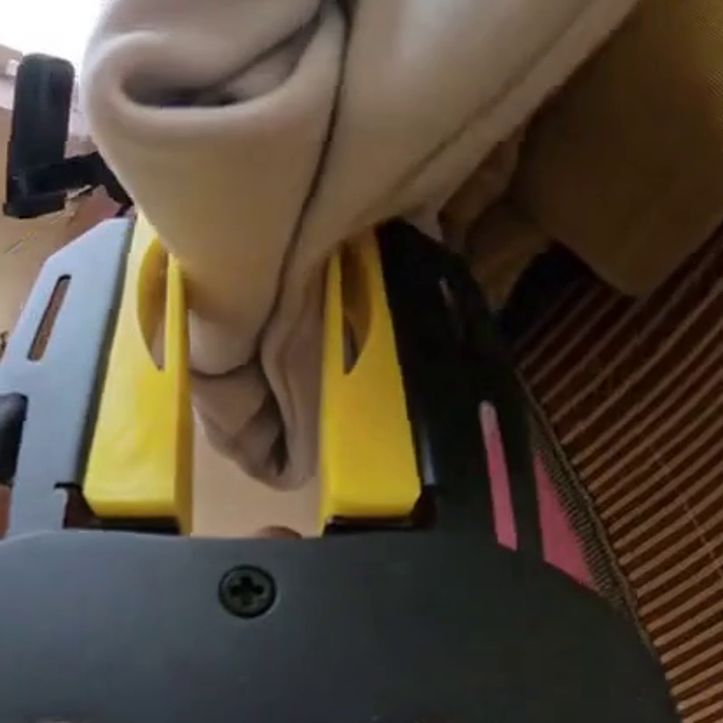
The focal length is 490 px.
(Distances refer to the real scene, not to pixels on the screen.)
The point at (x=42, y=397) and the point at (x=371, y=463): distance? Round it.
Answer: About 5 centimeters, straight-line.
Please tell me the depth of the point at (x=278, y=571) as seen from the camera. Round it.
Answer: Maybe 5 centimeters.
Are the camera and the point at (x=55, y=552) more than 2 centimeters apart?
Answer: yep
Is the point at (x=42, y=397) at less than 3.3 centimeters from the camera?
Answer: nope
